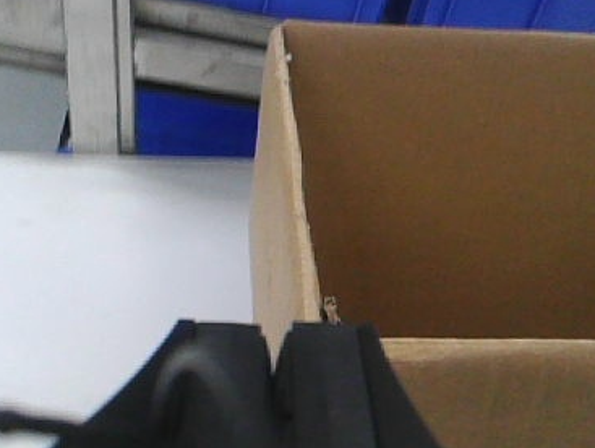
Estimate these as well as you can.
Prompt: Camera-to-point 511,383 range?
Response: 20.9 centimeters.

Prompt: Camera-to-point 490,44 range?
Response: 44.8 centimeters.

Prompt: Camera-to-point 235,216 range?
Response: 75.3 centimeters.

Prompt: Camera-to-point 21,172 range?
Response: 78.4 centimeters.

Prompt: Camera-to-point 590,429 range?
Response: 22.1 centimeters.

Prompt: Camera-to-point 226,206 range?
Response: 76.6 centimeters.

